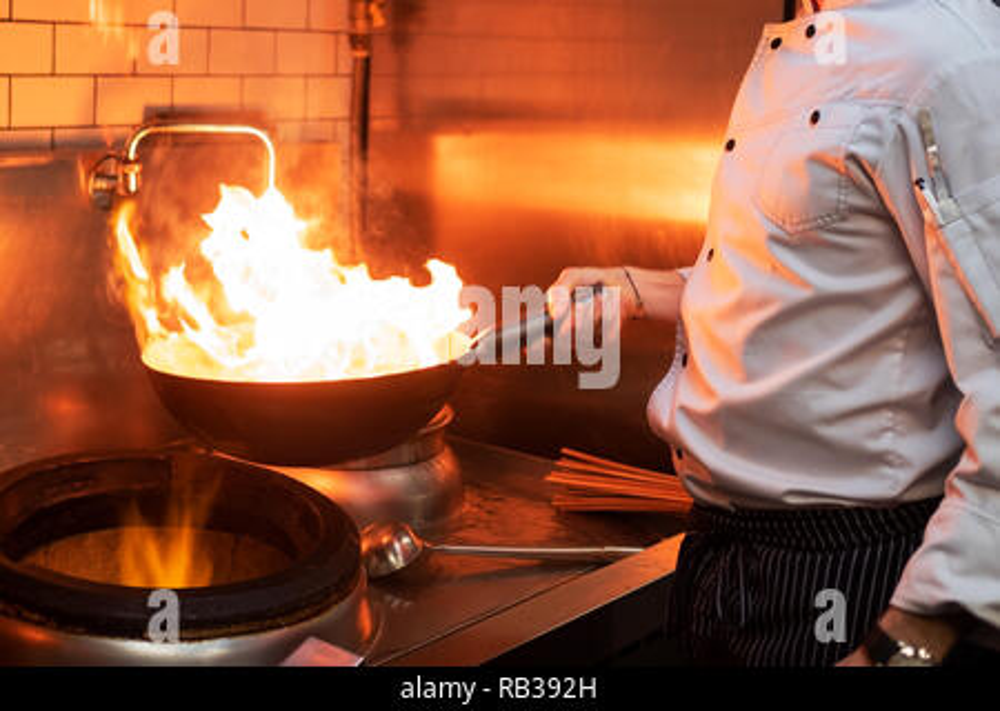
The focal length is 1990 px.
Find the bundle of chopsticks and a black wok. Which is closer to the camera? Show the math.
Bundle of chopsticks: at (614, 485), depth ≈ 256.6 cm
Black wok: at (323, 407), depth ≈ 215.6 cm
Comparison: 215.6 < 256.6
Closer to the camera: black wok
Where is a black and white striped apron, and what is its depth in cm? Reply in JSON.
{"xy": [787, 581], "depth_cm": 209.4}
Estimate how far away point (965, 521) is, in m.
1.86
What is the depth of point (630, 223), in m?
2.68
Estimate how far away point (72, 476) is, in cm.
219.1
